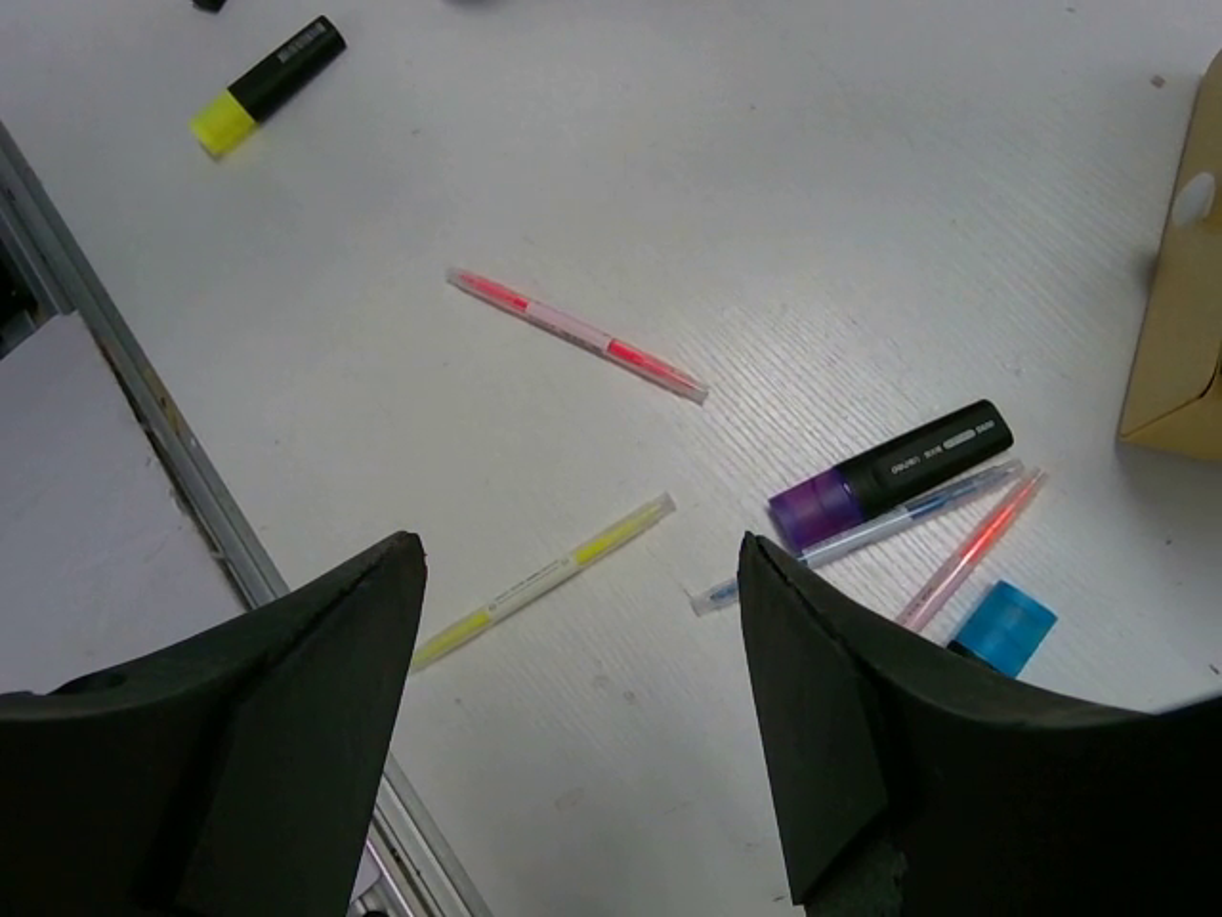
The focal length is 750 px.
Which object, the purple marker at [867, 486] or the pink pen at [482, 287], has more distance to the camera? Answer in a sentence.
Of the purple marker at [867, 486] and the pink pen at [482, 287], the one with the larger depth is the pink pen.

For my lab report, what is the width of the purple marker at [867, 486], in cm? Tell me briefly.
The purple marker at [867, 486] has a width of 2.6 centimetres.

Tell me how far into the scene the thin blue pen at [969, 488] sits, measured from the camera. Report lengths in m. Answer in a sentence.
Relative to the camera, the thin blue pen at [969, 488] sits at a depth of 0.320 metres.

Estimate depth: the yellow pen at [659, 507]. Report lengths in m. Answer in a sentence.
The camera is separated from the yellow pen at [659, 507] by 0.349 metres.

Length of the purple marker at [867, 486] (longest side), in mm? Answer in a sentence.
Lengthwise, the purple marker at [867, 486] comes in at around 106 millimetres.

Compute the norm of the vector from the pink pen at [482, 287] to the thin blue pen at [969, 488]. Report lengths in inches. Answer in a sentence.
Between the pink pen at [482, 287] and the thin blue pen at [969, 488], the distance is 10.0 inches.

